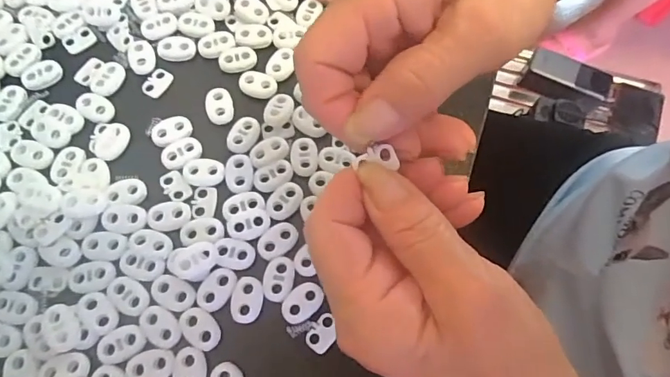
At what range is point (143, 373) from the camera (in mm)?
218

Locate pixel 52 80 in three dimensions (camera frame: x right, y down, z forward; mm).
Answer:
(-168, -64, 275)

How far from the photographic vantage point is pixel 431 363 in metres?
0.15

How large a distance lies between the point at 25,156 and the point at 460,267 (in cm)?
24.0

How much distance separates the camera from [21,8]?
0.954 feet

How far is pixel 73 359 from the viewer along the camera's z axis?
0.22 m

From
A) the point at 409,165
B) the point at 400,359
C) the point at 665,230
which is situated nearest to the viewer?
the point at 400,359

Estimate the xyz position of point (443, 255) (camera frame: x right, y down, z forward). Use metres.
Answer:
(0.037, 0.023, 0.157)

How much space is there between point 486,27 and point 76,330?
0.22 m

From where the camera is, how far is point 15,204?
0.24m

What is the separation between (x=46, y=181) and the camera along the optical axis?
0.805 feet

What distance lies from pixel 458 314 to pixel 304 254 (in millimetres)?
107

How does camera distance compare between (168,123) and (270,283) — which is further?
(168,123)

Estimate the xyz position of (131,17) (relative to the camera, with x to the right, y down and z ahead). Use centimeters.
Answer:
(-12.8, -10.8, 29.1)

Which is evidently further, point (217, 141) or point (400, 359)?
point (217, 141)

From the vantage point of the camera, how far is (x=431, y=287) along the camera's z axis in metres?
0.16

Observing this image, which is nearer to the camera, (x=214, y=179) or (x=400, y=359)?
(x=400, y=359)

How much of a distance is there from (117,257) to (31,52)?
0.473 feet

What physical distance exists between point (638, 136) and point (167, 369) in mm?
773

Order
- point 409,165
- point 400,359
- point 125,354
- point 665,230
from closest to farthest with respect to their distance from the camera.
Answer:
point 400,359 < point 409,165 < point 125,354 < point 665,230

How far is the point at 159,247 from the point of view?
23.7 cm

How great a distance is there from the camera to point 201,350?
0.728 feet

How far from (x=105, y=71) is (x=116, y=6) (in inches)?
1.81
